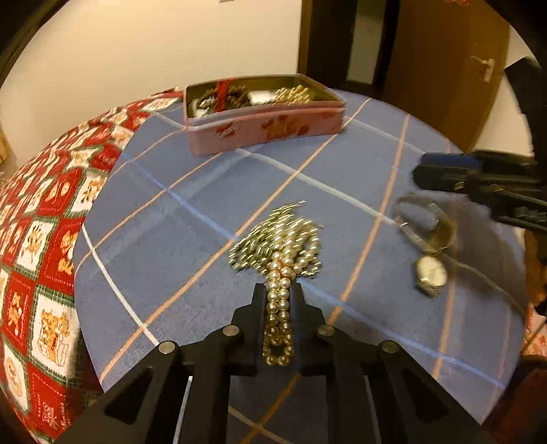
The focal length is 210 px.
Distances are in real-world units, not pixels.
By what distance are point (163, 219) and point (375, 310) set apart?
0.176 m

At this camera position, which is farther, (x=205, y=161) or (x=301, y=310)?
(x=205, y=161)

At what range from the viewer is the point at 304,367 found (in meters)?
0.063

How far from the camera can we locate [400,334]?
11.2 cm

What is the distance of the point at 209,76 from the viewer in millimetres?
1020

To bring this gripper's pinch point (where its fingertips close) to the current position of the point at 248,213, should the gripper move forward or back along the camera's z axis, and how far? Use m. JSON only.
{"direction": "forward", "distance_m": 0.037}

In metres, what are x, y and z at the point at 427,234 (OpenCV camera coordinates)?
(0.141, -0.001, 0.159)

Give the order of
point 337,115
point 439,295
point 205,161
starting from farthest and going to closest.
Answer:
point 337,115 → point 205,161 → point 439,295

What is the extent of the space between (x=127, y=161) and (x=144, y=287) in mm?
177

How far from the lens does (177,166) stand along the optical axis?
0.200 metres

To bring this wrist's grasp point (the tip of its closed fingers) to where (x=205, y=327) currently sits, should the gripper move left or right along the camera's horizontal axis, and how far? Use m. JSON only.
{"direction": "left", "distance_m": 0.041}

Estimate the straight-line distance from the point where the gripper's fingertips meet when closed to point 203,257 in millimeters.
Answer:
55

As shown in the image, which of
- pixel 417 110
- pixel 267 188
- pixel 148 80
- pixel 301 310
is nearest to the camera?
pixel 301 310

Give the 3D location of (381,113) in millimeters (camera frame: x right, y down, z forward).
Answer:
(198, -227, 308)

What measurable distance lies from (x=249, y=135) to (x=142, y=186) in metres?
0.128

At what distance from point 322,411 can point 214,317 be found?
0.280ft

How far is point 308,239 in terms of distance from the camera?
0.150m

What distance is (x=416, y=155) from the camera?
0.787ft

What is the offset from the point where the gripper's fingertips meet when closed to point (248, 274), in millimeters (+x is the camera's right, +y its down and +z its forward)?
(-18, -9, 6)

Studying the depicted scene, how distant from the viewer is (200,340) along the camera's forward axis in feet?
0.349

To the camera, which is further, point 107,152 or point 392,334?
point 107,152

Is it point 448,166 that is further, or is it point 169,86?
point 169,86

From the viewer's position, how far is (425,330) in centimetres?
11.1

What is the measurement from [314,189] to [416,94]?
5.017ft

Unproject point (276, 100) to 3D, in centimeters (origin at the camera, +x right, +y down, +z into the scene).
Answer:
(0.1, -20.6, 27.3)

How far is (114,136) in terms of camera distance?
0.255 meters

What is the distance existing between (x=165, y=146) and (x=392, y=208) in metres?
0.264
